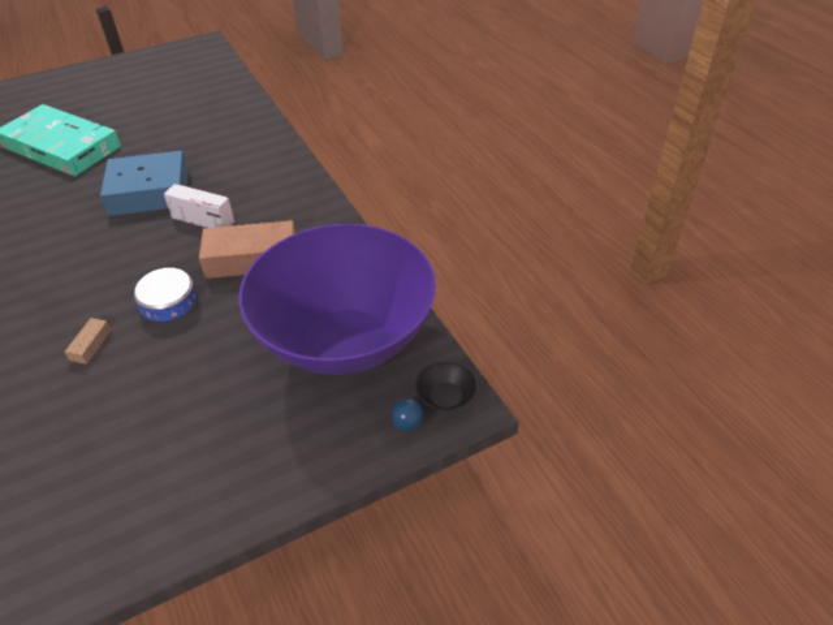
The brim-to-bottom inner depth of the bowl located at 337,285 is 11 cm.
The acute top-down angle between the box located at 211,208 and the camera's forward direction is 66 degrees.
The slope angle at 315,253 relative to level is 63 degrees.
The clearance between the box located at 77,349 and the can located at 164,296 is 5 cm.
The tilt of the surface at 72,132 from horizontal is 0 degrees.
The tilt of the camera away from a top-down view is 44 degrees.
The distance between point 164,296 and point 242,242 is 15 cm.
